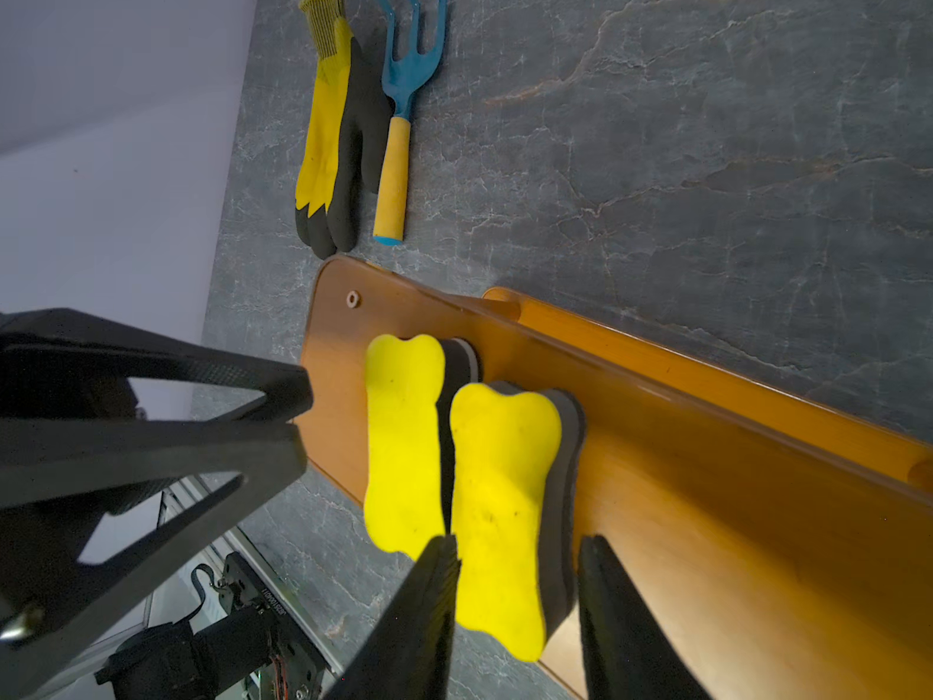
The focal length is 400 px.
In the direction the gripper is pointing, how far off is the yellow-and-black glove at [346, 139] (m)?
Around 0.330 m
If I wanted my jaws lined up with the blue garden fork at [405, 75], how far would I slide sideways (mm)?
Left 99 mm
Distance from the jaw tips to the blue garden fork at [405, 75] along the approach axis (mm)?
Around 349 mm
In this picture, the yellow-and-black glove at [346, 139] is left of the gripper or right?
Left
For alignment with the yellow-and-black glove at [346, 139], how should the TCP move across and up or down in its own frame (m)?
Left 0.153 m, up 0.075 m
